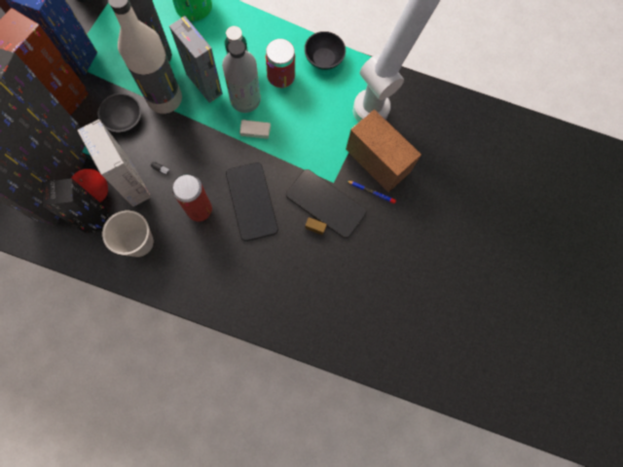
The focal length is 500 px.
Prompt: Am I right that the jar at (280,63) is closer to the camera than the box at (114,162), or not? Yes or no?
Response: No

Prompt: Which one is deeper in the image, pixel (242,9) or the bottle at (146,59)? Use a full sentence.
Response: Out of the bottle at (146,59) and pixel (242,9), the one further from the camera is pixel (242,9).

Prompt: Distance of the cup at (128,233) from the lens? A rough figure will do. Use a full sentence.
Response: Looking through the camera, the cup at (128,233) is about 100 centimetres away.

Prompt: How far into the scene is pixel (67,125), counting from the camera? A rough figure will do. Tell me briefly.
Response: The depth at pixel (67,125) is 94 centimetres.

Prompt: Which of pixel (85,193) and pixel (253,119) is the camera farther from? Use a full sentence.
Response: Of the two, pixel (85,193) and pixel (253,119), the farther is pixel (253,119).

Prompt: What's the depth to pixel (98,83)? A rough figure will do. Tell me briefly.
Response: Pixel (98,83) appears at a camera distance of 109 centimetres.

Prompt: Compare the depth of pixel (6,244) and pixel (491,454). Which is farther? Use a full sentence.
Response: Comparing pixel (6,244) with pixel (491,454), the object at greater depth is pixel (491,454).

